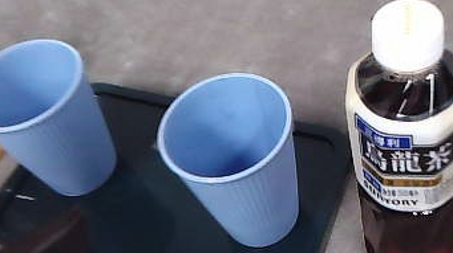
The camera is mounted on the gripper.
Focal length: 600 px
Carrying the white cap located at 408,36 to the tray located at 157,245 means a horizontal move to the left in the frame.
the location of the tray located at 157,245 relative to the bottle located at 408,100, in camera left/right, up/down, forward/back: 5.8 in to the left, 4.4 in down and 6.5 in forward
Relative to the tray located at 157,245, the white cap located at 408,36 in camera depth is closer.
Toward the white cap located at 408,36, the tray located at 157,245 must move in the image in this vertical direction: up.
